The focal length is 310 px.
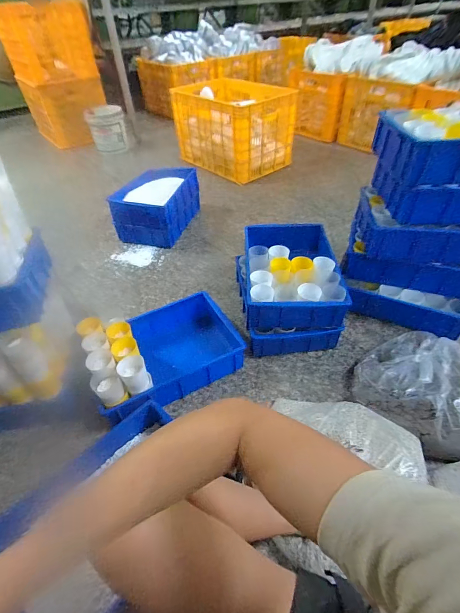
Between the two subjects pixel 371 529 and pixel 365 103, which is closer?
pixel 371 529

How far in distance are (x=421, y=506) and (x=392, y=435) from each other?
563mm

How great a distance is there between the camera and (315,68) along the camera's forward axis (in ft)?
7.644

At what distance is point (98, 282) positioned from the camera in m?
1.194

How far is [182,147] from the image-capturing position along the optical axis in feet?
6.802

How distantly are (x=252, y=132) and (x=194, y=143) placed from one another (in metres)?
0.415

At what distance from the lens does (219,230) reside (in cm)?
146.9

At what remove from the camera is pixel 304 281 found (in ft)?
2.933

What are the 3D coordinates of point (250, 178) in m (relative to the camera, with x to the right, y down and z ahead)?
(0.123, -0.755, 1.850)

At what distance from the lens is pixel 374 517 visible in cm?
20.8

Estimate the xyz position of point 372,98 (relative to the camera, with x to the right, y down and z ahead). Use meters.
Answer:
(0.941, -1.377, 2.081)

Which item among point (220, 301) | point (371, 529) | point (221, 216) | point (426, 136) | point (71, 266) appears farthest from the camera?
point (221, 216)

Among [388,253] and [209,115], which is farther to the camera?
[209,115]

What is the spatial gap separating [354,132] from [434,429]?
2.126m

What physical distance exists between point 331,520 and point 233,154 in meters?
1.831

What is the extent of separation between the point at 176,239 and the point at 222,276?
1.042 ft

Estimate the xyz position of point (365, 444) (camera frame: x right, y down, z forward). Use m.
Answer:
(0.294, 0.298, 0.680)

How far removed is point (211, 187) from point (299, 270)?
3.532ft

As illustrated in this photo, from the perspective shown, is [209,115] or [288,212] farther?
[209,115]

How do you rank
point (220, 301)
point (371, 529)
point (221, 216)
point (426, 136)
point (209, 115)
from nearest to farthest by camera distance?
point (371, 529), point (426, 136), point (220, 301), point (221, 216), point (209, 115)

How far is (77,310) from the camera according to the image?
1.021 meters

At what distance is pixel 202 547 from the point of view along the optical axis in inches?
14.80

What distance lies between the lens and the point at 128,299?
3.724ft
